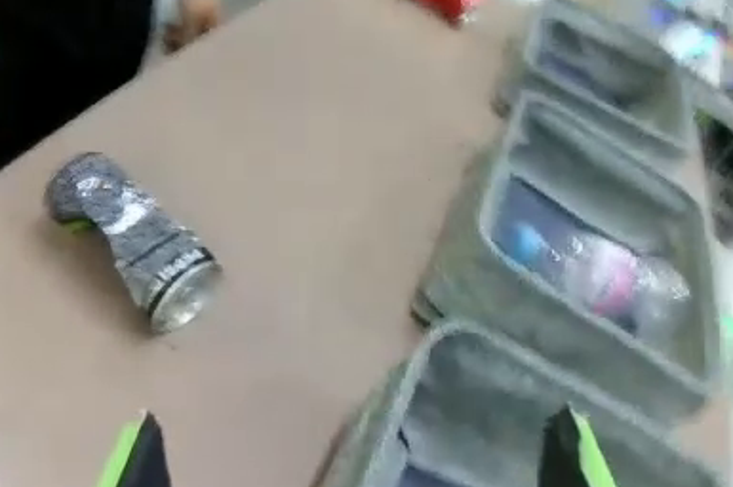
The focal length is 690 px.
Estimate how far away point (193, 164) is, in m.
0.502
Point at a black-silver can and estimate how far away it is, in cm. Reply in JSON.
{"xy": [166, 269], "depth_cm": 36.7}
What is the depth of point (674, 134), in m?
0.748
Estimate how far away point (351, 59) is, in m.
0.695
